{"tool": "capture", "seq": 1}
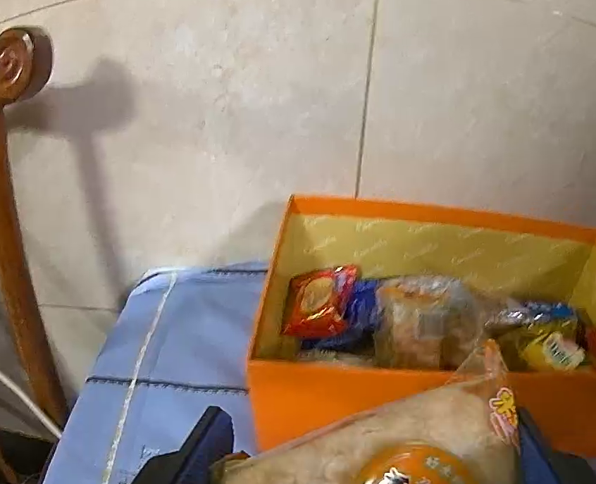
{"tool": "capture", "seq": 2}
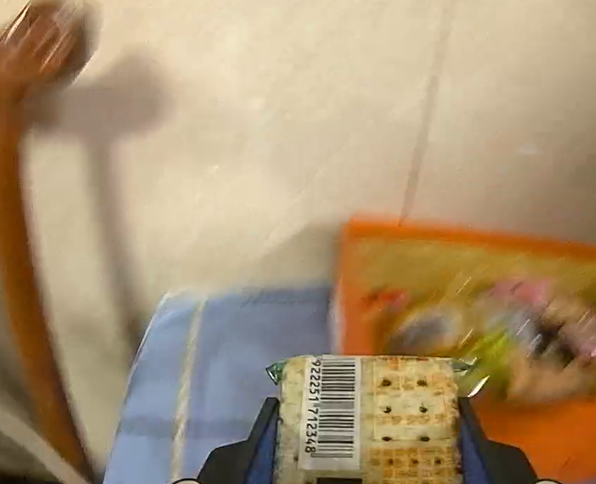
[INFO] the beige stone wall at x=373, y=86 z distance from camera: 355mm
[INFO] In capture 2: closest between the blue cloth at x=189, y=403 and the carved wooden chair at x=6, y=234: the carved wooden chair
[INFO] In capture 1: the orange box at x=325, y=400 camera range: 240mm
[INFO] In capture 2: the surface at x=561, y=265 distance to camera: 398mm
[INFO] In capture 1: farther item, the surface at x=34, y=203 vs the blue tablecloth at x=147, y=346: the surface at x=34, y=203
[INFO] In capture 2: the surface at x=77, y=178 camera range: 394mm
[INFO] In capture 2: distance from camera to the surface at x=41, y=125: 364mm
